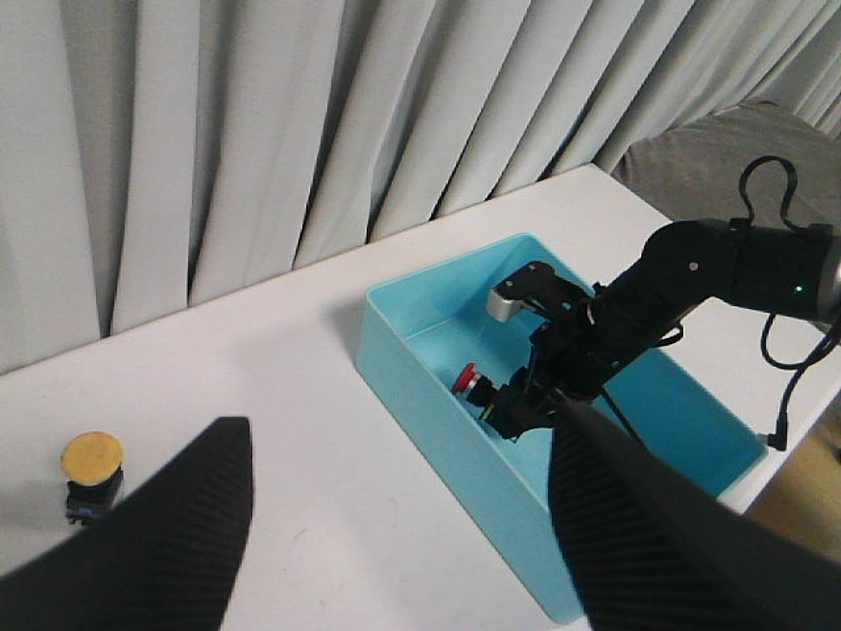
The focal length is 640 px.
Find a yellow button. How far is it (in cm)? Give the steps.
Position in the image: (92, 456)
Edges: (74, 440), (109, 475)
Span in the image = √((109 - 74)² + (475 - 440)²) = 49 px
Actual span ≈ 3.5 cm
Distance from the camera = focal length × actual span / span in the image = 640 × 3.5 / 49 = 45.7 cm
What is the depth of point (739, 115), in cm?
142.6
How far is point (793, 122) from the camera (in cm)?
148.2
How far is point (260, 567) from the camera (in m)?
0.50
